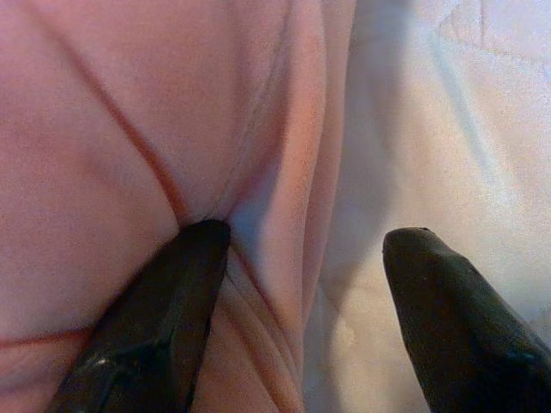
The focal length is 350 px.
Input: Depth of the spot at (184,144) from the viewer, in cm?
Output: 7.6 centimeters
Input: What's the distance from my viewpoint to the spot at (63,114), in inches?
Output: 2.4 inches
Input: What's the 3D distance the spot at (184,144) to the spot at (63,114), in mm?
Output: 23 millimeters
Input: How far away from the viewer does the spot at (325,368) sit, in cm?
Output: 15.0 centimeters
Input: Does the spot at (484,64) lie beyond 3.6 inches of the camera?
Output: yes
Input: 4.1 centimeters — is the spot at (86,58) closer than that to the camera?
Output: no
